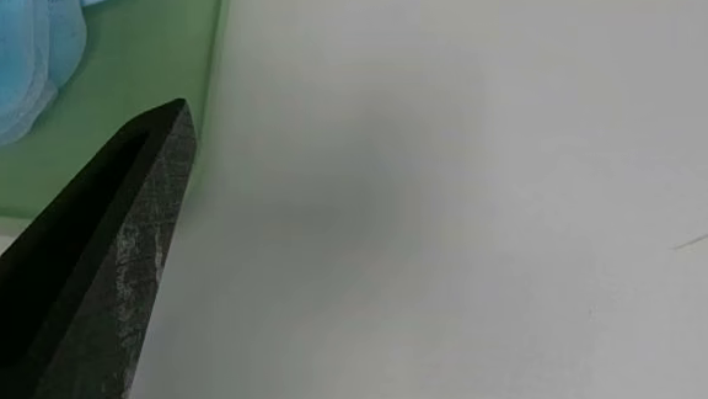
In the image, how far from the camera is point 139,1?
1.089 feet

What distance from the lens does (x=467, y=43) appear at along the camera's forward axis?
0.329 m

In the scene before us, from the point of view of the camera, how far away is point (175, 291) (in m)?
0.313

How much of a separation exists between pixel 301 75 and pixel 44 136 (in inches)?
4.04

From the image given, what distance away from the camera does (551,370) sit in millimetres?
305

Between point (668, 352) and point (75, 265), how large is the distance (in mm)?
272

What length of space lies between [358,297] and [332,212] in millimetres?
35

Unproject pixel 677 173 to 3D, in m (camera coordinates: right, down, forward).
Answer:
(0.134, -0.011, 0.318)

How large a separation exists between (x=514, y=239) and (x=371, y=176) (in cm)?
6.2

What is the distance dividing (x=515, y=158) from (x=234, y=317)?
0.127m

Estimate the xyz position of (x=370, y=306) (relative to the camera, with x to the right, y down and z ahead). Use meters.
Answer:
(0.007, 0.041, 0.310)

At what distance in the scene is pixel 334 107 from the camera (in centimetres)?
32.5

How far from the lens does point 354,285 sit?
12.28 inches

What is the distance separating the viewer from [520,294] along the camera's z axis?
310 millimetres

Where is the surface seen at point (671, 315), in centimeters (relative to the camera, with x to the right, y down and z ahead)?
(12.6, 4.6, 30.8)

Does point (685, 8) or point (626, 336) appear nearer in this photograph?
point (626, 336)

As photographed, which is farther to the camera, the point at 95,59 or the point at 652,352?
the point at 95,59

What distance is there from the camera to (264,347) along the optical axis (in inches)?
12.14

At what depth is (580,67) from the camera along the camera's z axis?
1.073 ft

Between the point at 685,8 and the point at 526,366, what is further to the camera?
the point at 685,8

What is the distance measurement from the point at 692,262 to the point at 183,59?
0.221 m
